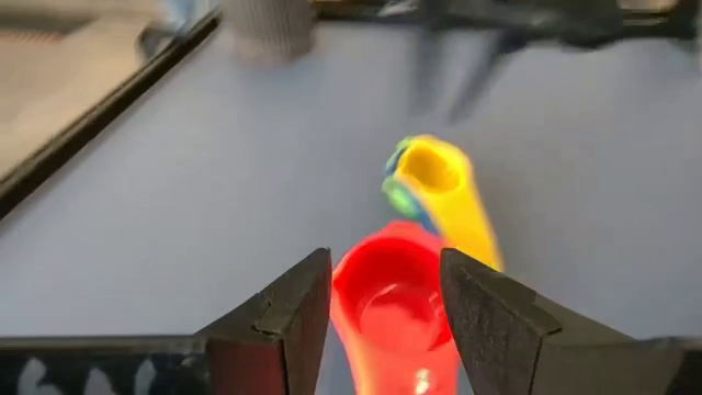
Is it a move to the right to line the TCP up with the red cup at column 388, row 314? Yes.
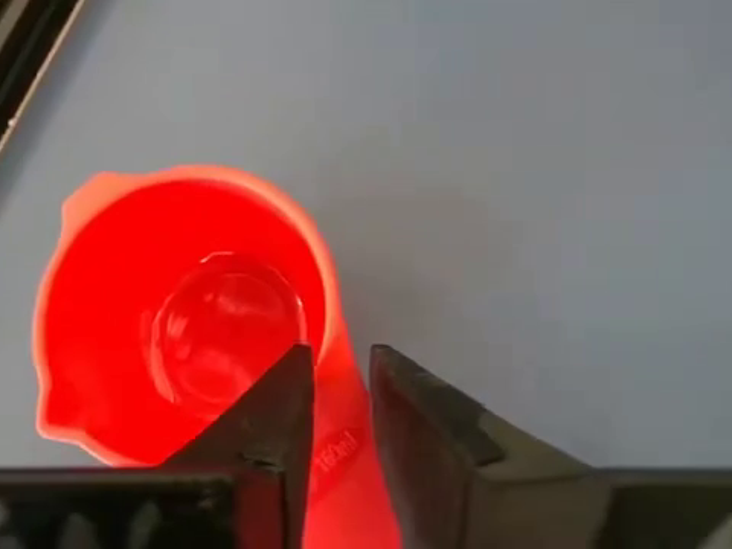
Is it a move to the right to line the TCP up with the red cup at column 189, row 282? No.
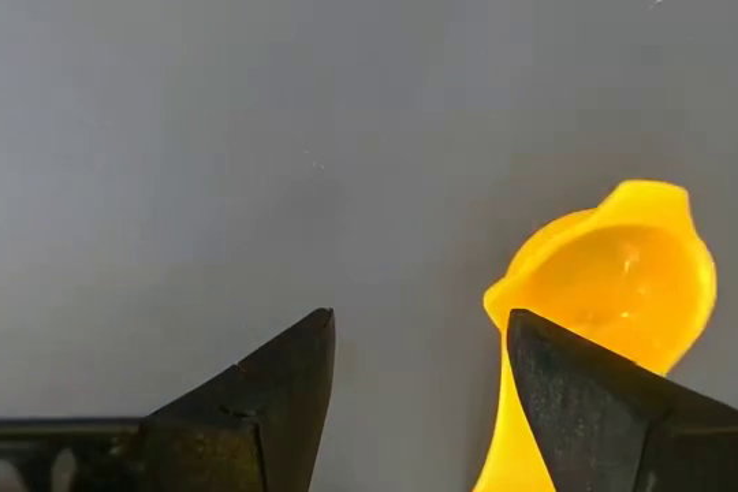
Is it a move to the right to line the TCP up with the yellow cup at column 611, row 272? Yes.
